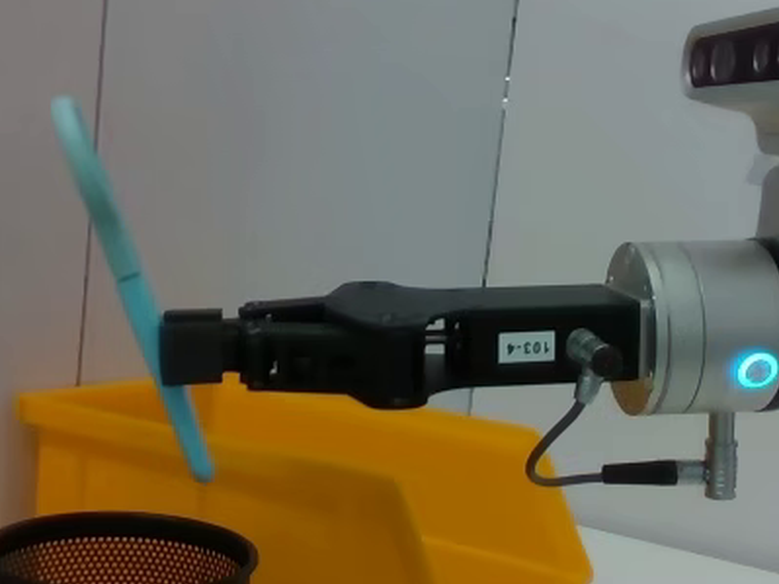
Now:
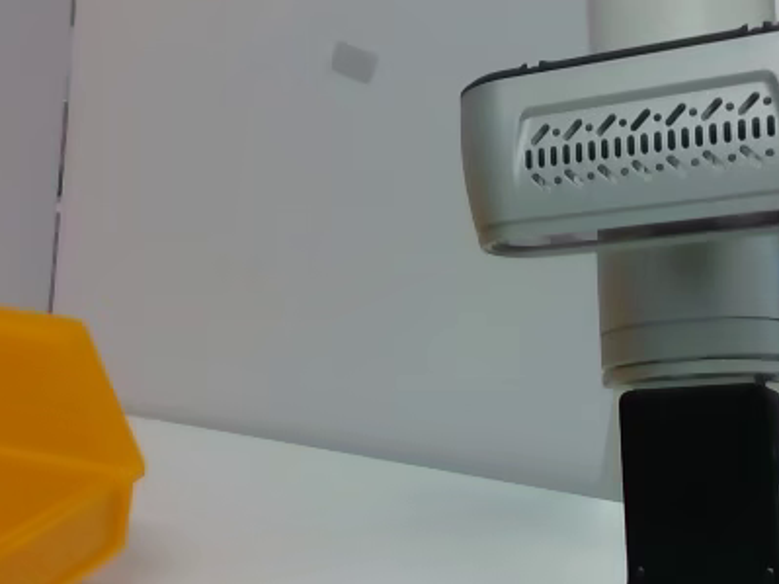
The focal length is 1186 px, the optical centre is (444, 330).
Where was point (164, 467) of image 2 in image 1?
hidden
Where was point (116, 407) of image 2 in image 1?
[567, 515]
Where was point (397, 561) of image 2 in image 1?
out of view
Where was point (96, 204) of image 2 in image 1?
hidden
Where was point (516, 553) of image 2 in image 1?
out of view
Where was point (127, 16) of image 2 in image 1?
[555, 144]
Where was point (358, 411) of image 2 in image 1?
[774, 530]
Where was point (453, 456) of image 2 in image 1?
out of view
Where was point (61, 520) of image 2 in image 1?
out of view
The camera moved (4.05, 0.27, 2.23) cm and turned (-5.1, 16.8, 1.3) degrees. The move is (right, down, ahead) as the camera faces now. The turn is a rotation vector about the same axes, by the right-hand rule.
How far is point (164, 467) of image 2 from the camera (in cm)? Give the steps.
In image 1: hidden, so can't triangulate
Depth ≈ 73.7 cm
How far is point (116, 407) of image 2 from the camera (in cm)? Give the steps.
In image 1: (567, 515)
Lens distortion: small
Without the rotation = (567, 515) rotated by (5.1, -16.8, -1.3) degrees = (219, 410)
Disparity in x = 219 − 116 = 103 px
Pixels from centre = 219 − 444 = -225 px
Depth = (focal length × move right − pixels from centre × move ahead) / disparity = (1186 × 4.05 − (-225) × 2.23) / 103 = (4803.3 − (-501.75)) / 103 = 5305.05 / 103 = 51.5 cm
